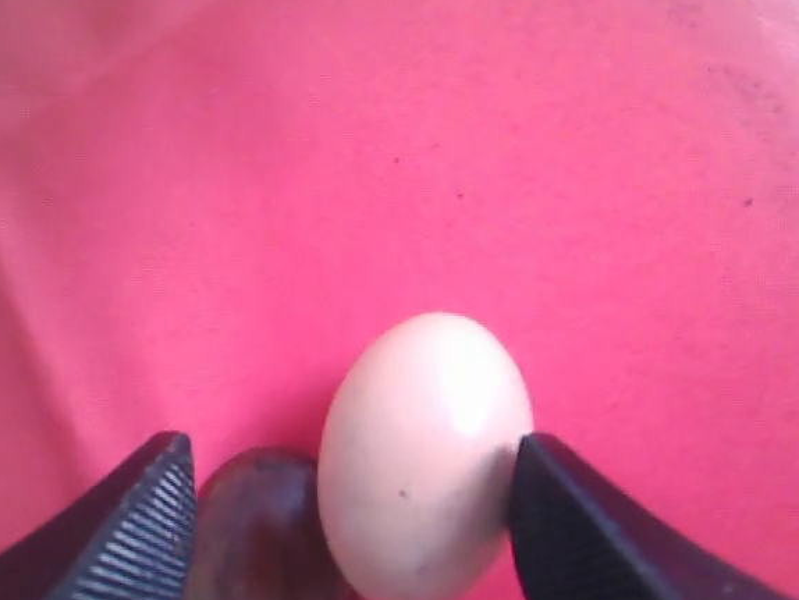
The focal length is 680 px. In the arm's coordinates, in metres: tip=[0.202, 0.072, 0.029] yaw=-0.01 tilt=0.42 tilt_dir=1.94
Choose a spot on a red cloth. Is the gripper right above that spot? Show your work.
Red cloth: at (184, 190)
Going straight down, the gripper lands at: (359, 484)
Error right in the picture: about -0.051 m
Error up in the picture: about 0.059 m
Picture right, in the arm's axes = (cos(yaw), sin(yaw)) = (cos(-0.01), sin(-0.01)) = (1.000, -0.010)
Picture up, in the arm's axes = (-sin(yaw), cos(yaw)) = (0.010, 1.000)
Move = error right * picture right + error up * picture up = -0.051 * (1.000, -0.010) + 0.059 * (0.010, 1.000) = (-0.050, 0.060) m
New position = tip + move = (0.202, 0.072) + (-0.050, 0.060) = (0.152, 0.132) m
Distance to move = sqrt((-0.050)^2 + 0.060^2) = 0.078 m
Lined up (within 0.02 m)? 0.078 >= 0.02, so no
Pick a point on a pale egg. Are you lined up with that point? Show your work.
Pale egg: at (429, 416)
Going straight down, the gripper lands at: (359, 484)
Error right in the picture: about 0.012 m
Error up in the picture: about 0.012 m
Picture right, in the arm's axes = (cos(yaw), sin(yaw)) = (cos(-0.01), sin(-0.01)) = (1.000, -0.010)
Picture up, in the arm's axes = (-sin(yaw), cos(yaw)) = (0.010, 1.000)
Move = error right * picture right + error up * picture up = 0.012 * (1.000, -0.010) + 0.012 * (0.010, 1.000) = (0.012, 0.012) m
New position = tip + move = (0.202, 0.072) + (0.012, 0.012) = (0.214, 0.084) m
Distance to move = sqrt(0.012^2 + 0.012^2) = 0.017 m
Lined up (within 0.02 m)? 0.017 < 0.02, so yes
